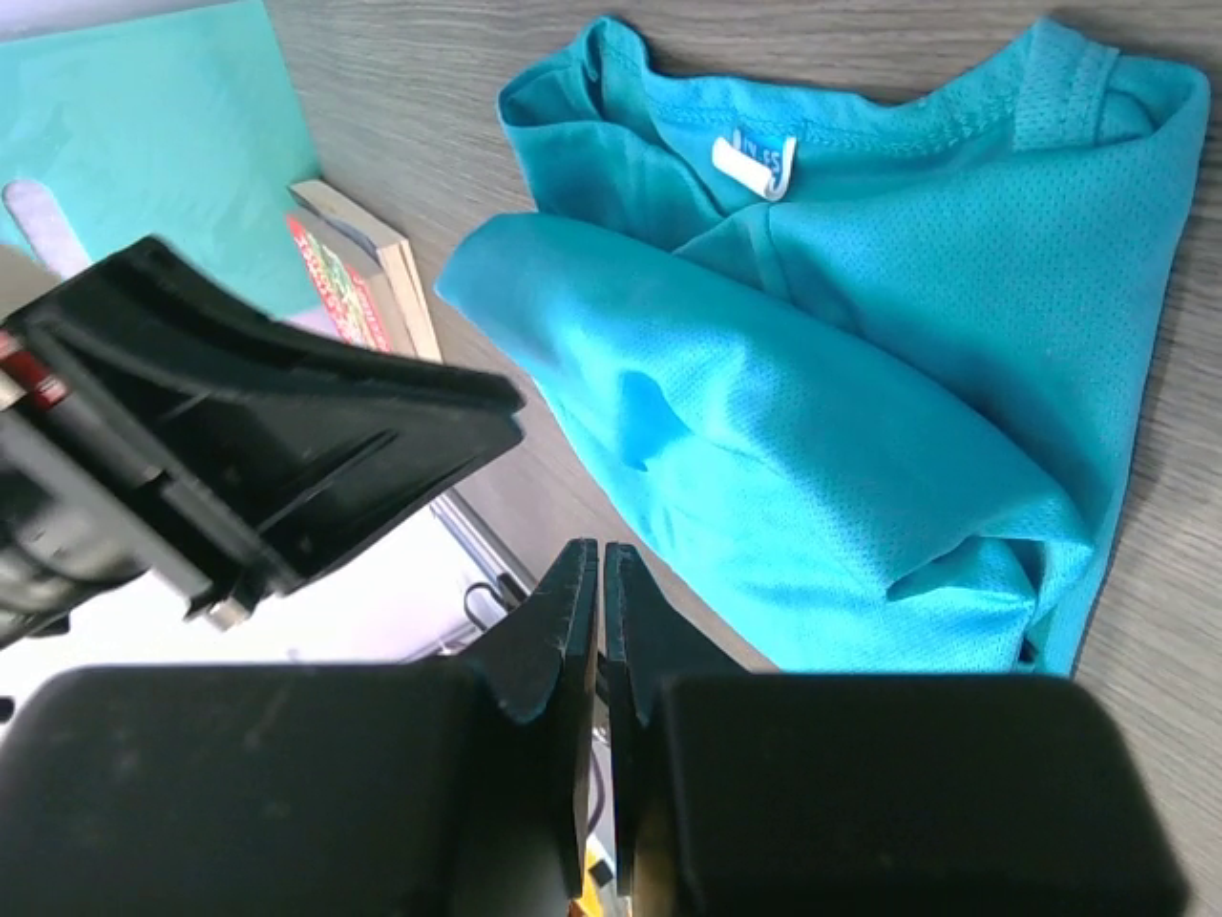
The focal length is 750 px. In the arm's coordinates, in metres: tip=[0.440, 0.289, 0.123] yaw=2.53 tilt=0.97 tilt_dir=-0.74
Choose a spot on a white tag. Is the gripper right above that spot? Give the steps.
White tag: pixel (757, 163)
Where the gripper would land: (766, 460)
Error right in the picture ~ -0.063 m
Error up in the picture ~ 0.035 m
Picture right, in the arm's axes = (cos(yaw), sin(yaw)) = (cos(2.53), sin(2.53)) = (-0.819, 0.574)
Picture up, in the arm's axes = (-sin(yaw), cos(yaw)) = (-0.574, -0.819)
Move = error right * picture right + error up * picture up = -0.063 * (-0.819, 0.574) + 0.035 * (-0.574, -0.819) = (0.032, -0.065) m
Target = tip + move = (0.440, 0.289) + (0.032, -0.065) = (0.472, 0.224) m
Length of the move = sqrt(0.032**2 + (-0.065)**2) = 0.072 m
Lined up (within 0.02 m)? 0.072 >= 0.02, so no
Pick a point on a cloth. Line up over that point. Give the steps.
Cloth: pixel (850, 396)
Where the gripper would land: (766, 460)
Error right in the picture ~ 0.005 m
Error up in the picture ~ 0.014 m
Picture right, in the arm's axes = (cos(yaw), sin(yaw)) = (cos(2.53), sin(2.53)) = (-0.819, 0.574)
Picture up, in the arm's axes = (-sin(yaw), cos(yaw)) = (-0.574, -0.819)
Move = error right * picture right + error up * picture up = 0.005 * (-0.819, 0.574) + 0.014 * (-0.574, -0.819) = (-0.012, -0.009) m
Target = tip + move = (0.440, 0.289) + (-0.012, -0.009) = (0.428, 0.280) m
Length of the move = sqrt((-0.012)**2 + (-0.009)**2) = 0.015 m
Lined up before the move (within 0.02 m)? 0.015 < 0.02, so yes
